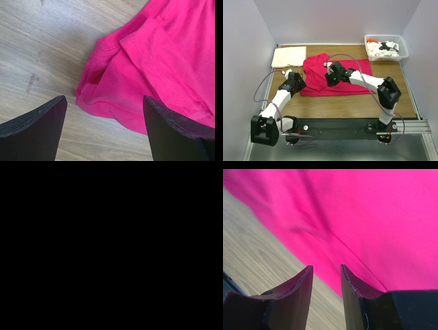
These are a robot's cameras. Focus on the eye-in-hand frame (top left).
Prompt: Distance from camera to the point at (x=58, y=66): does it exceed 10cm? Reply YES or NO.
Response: YES

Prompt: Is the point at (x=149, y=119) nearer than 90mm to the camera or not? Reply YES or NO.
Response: NO

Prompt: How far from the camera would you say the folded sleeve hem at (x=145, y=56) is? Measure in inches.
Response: 8.3in

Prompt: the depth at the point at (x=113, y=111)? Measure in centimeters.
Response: 22.1cm

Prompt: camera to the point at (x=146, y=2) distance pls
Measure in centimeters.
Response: 20.5cm

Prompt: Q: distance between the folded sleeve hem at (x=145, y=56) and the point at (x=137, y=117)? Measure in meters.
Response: 0.082m

